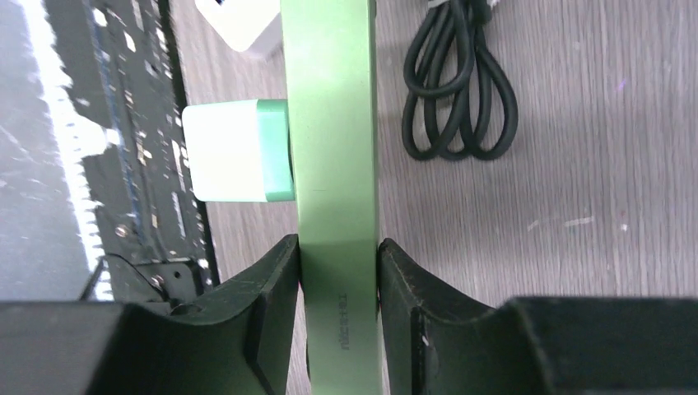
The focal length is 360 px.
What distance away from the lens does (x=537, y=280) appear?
0.766 feet

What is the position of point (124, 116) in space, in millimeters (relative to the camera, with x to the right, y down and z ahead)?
(-182, -71, 292)

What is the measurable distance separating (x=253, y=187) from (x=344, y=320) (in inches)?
2.44

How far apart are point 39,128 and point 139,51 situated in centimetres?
12.6

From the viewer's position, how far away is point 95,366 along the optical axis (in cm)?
3.3

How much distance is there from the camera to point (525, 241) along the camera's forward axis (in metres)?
0.23

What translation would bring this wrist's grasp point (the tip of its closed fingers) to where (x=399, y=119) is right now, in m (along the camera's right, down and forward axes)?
(0.040, -0.073, 0.089)

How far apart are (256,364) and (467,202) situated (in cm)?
19.3

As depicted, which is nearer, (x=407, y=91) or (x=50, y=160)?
(x=407, y=91)

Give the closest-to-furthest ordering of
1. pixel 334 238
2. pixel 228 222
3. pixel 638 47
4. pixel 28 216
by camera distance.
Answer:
pixel 334 238
pixel 638 47
pixel 228 222
pixel 28 216

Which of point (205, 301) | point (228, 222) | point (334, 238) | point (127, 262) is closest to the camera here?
point (205, 301)

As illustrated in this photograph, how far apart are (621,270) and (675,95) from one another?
10.6cm

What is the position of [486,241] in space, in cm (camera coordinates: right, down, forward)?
(9.5, 2.7, 23.8)

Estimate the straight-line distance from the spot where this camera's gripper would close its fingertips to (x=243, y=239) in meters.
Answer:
0.16

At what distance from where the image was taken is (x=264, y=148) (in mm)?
135

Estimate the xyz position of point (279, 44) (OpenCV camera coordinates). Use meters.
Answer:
(-0.046, -0.111, 0.250)

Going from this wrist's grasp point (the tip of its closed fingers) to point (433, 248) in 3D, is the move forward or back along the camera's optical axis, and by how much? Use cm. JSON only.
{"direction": "forward", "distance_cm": 9.8}

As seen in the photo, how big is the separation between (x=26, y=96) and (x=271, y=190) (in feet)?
1.04

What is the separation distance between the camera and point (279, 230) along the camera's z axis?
0.28m

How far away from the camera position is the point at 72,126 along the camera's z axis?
30.4 centimetres

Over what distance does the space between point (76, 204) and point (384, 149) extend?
0.920ft

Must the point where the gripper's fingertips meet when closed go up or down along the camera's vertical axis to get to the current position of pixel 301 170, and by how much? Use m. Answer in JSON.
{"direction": "up", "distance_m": 0.029}

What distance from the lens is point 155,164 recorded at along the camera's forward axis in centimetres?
29.3

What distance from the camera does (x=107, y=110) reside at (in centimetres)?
29.2

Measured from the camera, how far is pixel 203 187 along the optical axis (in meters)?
0.14

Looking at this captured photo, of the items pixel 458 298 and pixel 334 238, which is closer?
pixel 458 298

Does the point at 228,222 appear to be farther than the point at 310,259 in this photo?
Yes
